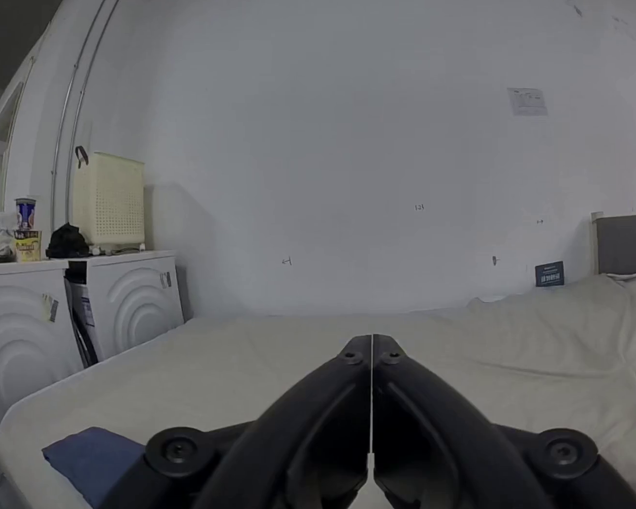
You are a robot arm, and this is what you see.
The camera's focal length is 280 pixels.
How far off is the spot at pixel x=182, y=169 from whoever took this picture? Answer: Roughly 147.6 cm from the viewpoint.
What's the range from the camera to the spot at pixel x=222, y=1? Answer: 136.3 cm, roughly.
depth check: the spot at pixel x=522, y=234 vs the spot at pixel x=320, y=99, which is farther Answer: Looks like the spot at pixel x=320, y=99.
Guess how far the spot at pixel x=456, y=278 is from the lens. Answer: Approximately 115.3 cm.
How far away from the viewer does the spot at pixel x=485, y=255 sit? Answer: Maybe 111.4 cm.
